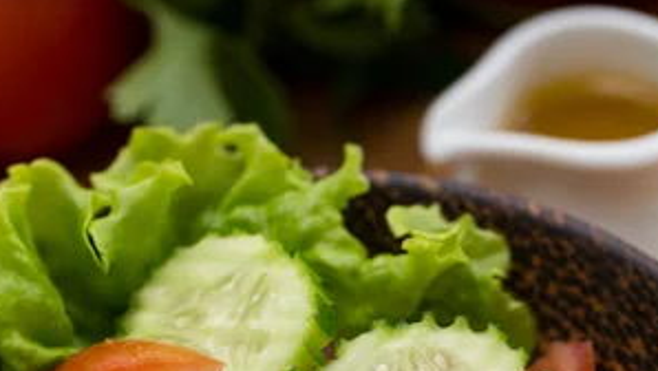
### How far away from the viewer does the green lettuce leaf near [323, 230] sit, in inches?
20.3 in

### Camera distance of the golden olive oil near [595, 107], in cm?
63.4 cm

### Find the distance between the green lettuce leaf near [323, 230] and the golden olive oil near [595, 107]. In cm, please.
14.3 cm

